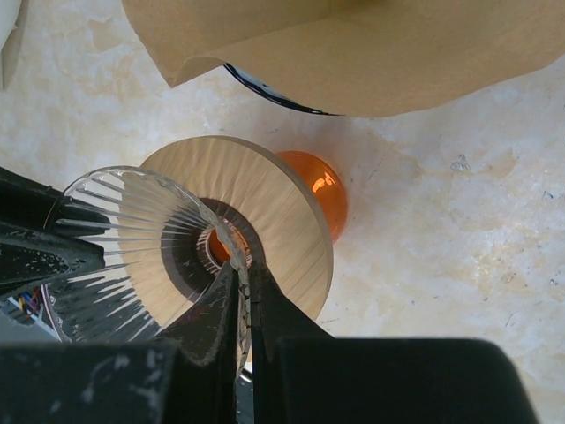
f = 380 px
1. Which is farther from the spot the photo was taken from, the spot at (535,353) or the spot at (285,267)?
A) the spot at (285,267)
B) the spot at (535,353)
B) the spot at (535,353)
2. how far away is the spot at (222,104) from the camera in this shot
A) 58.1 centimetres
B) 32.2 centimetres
B) 32.2 centimetres
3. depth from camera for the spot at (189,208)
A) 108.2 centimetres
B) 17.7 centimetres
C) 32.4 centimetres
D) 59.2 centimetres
B) 17.7 centimetres
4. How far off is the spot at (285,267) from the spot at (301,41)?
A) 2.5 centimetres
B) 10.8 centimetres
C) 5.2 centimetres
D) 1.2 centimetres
B) 10.8 centimetres
